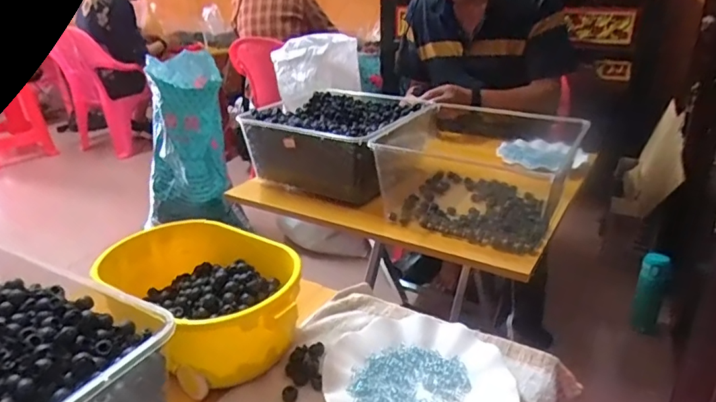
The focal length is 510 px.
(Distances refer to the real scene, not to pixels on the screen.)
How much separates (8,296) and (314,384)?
0.30 metres

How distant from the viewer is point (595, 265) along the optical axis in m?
1.69

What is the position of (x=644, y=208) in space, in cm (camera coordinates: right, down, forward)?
(91.7, 2.4, 162.7)

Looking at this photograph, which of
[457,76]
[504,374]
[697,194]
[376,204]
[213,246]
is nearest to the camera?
[504,374]

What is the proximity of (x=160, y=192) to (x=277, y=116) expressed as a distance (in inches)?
36.30

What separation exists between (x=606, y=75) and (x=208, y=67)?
1328 millimetres

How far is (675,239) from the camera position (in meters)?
1.27

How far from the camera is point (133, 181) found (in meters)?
2.38

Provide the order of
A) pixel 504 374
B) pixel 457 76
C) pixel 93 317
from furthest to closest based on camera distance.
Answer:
pixel 457 76 → pixel 504 374 → pixel 93 317

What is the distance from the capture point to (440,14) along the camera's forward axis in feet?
4.78

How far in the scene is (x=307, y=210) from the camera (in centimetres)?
92.8

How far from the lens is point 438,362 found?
0.54m

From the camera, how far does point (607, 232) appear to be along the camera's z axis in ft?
5.31

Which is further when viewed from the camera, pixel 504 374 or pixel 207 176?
pixel 207 176

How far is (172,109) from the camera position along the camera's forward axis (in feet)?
4.93

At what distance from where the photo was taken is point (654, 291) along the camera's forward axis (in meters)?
1.39

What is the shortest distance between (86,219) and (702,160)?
7.648 feet

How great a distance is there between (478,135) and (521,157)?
0.18 meters

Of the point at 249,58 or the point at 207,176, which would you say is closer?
the point at 207,176

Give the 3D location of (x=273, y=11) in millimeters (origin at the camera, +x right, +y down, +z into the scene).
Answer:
(-349, -787, 2111)

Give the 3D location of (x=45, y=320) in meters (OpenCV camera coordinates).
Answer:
(-0.265, 0.102, 0.431)

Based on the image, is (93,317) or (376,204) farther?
(376,204)

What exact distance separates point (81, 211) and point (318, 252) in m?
1.32
